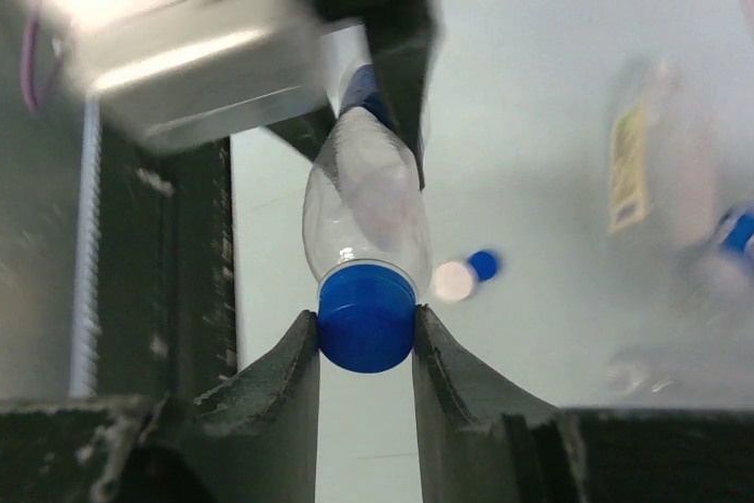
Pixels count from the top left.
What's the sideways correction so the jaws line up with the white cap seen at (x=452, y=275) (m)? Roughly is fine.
I'd say 0.08 m to the right.
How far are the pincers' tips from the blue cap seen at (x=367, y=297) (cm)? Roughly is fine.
I estimate 2 cm.
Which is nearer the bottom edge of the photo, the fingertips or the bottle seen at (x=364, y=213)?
The fingertips are nearer the bottom of the photo than the bottle seen at (x=364, y=213).
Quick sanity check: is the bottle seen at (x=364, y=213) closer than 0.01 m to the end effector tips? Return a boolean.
False
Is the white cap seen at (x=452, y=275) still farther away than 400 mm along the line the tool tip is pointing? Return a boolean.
False
